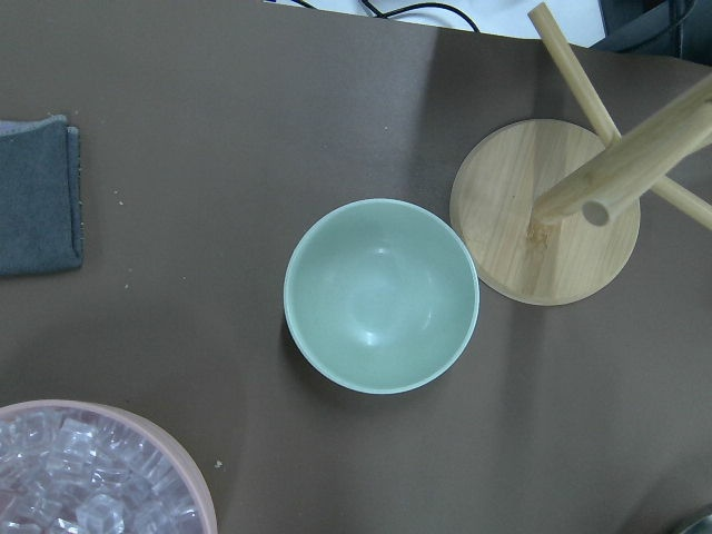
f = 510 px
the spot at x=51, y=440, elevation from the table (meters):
0.08
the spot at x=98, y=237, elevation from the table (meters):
0.00
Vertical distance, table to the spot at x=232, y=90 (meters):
0.00
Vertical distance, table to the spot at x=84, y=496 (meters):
0.06
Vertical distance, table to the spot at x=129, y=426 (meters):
0.10
